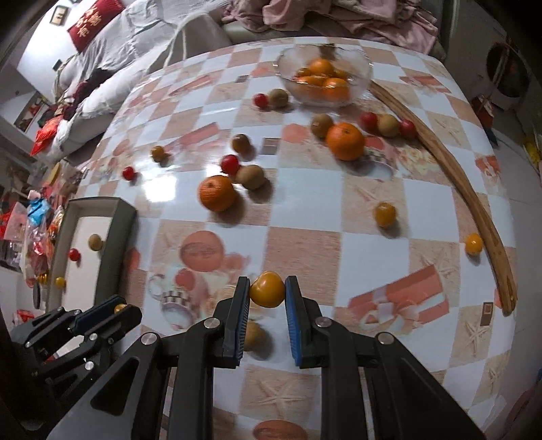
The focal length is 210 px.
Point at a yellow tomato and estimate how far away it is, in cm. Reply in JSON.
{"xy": [268, 290], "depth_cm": 10.7}
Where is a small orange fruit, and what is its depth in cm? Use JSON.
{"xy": [345, 141], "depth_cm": 16.9}
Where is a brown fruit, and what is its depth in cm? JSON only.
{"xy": [320, 124], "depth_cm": 18.9}
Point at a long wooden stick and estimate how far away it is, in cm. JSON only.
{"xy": [430, 138], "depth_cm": 16.6}
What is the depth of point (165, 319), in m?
0.187
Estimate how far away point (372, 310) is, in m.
0.148
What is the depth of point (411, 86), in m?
0.205
